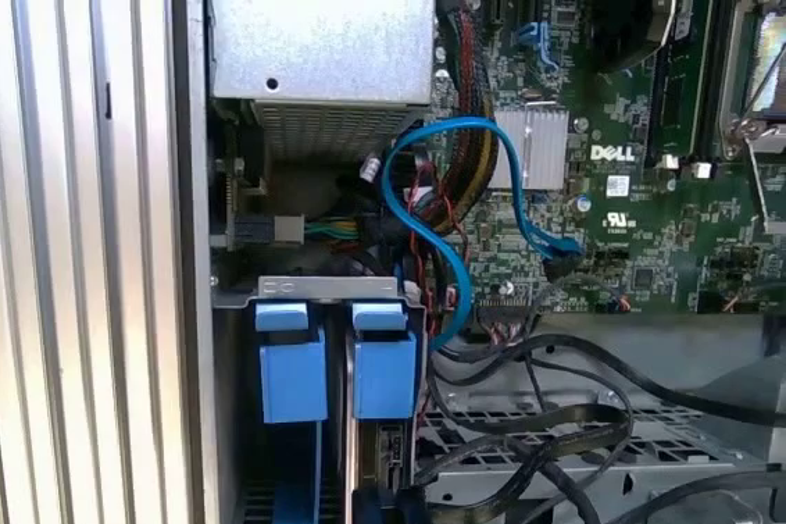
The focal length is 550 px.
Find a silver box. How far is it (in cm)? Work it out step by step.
Position in the image: (333, 75)
Endpoints: (211, 79), (431, 79)
Apparent size = 431 - 211 = 220 px
Actual size ≈ 6.1 cm
Distance = focal length · actual size / apparent size = 550 · 6.1 / 220 = 15.2 cm
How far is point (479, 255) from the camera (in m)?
0.314
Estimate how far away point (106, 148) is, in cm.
30.4
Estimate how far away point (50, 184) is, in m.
0.302
